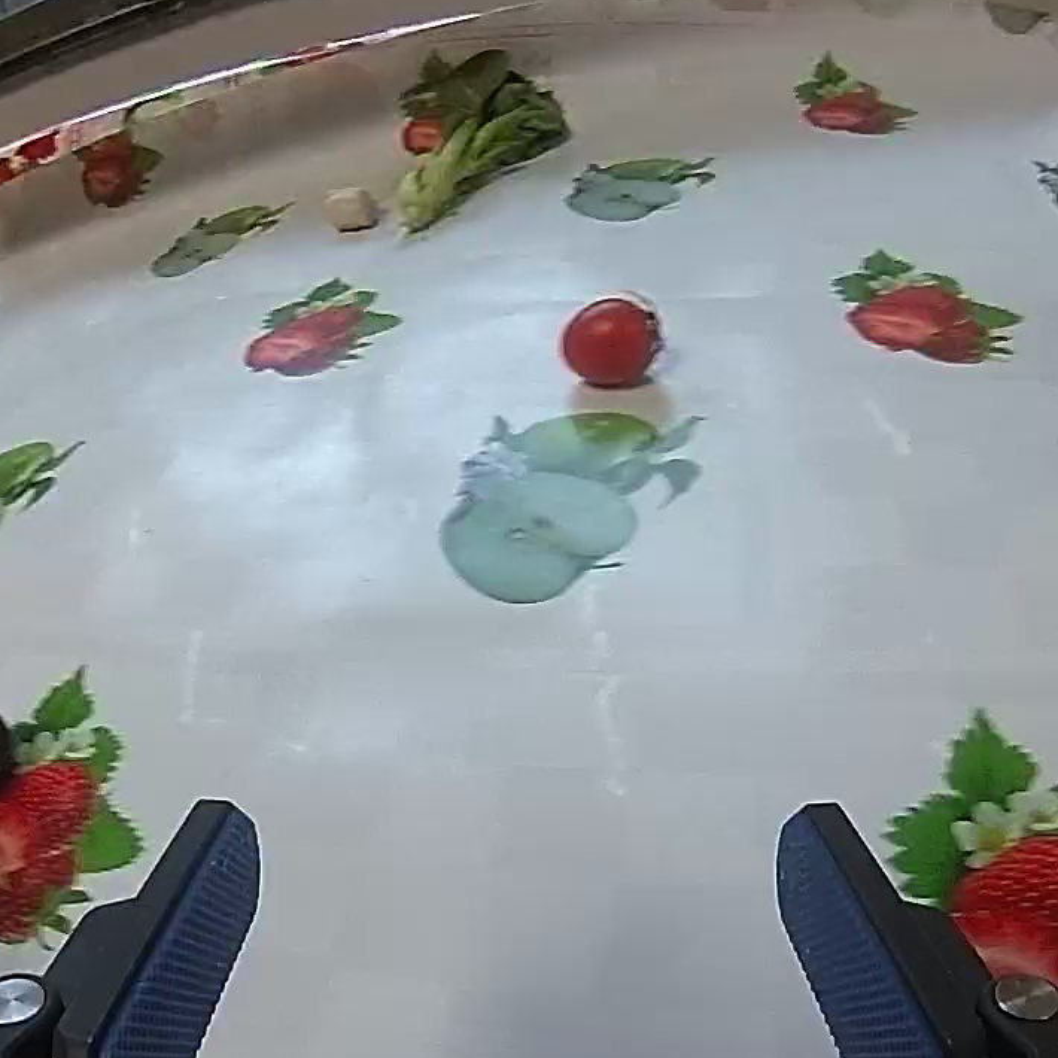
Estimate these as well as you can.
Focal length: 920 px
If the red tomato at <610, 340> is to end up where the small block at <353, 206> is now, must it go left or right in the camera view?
left
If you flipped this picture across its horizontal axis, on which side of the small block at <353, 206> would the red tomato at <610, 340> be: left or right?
right
